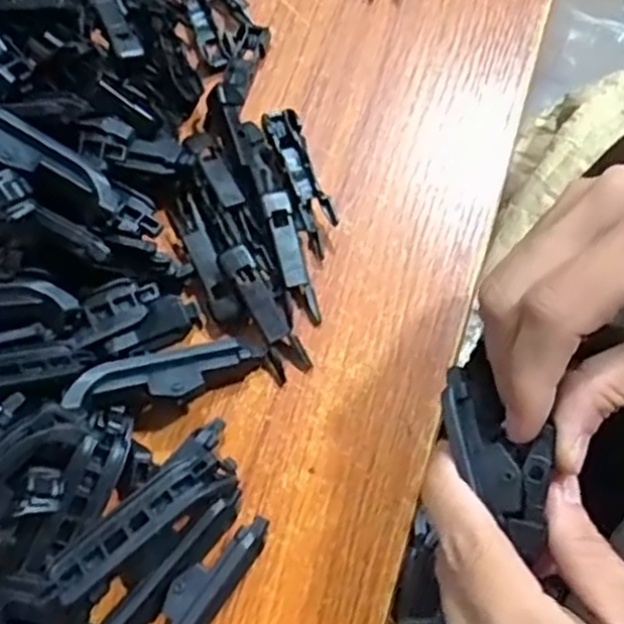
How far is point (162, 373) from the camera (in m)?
0.264
